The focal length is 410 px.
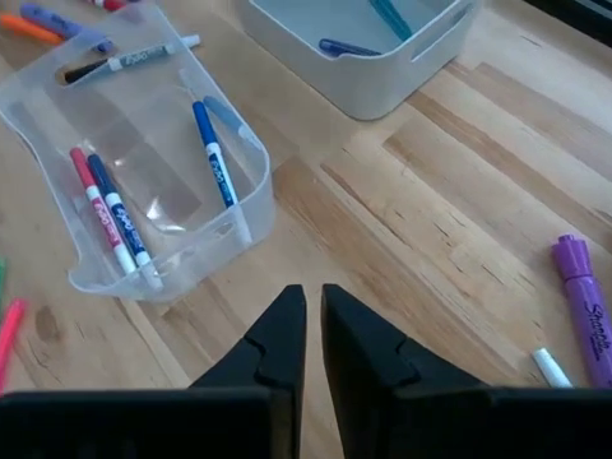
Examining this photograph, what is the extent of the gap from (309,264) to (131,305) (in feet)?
0.451

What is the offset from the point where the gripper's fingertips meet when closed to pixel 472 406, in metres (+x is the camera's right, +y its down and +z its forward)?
(0.012, -0.002, -0.070)

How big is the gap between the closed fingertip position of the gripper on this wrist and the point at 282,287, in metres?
0.192

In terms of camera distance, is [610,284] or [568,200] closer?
[610,284]

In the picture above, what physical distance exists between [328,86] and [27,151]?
282 millimetres

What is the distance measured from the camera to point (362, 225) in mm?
310

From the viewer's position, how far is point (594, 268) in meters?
0.284

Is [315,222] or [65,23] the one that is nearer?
[315,222]

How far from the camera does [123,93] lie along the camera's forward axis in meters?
0.378

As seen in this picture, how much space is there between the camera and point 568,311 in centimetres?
27.6

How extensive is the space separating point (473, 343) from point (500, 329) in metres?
0.020

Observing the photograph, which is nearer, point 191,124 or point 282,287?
point 282,287

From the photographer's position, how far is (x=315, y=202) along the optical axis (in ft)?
1.050

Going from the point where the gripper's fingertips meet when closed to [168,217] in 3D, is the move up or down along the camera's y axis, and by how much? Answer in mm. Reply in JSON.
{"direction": "up", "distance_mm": 28}

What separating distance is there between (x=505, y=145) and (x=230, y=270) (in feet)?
0.745

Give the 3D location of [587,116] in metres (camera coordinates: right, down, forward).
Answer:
(0.209, -0.084, 0.322)

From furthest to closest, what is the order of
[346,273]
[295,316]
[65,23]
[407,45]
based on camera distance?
1. [65,23]
2. [346,273]
3. [407,45]
4. [295,316]

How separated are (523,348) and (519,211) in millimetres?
95

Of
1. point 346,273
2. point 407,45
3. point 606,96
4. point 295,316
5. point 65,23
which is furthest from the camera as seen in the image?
point 65,23

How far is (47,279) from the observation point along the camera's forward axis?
1.044 feet

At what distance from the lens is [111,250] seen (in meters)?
0.314

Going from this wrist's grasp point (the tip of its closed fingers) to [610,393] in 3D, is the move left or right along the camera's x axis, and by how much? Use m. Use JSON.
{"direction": "right", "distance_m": 0.023}

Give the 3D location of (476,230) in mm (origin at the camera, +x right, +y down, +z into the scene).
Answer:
(119, 1, 300)

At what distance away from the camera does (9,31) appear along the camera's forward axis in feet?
1.396

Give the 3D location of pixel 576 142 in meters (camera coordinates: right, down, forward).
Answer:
(0.198, -0.064, 0.316)

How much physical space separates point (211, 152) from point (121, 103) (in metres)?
0.120

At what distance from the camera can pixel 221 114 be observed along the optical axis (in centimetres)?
35.0
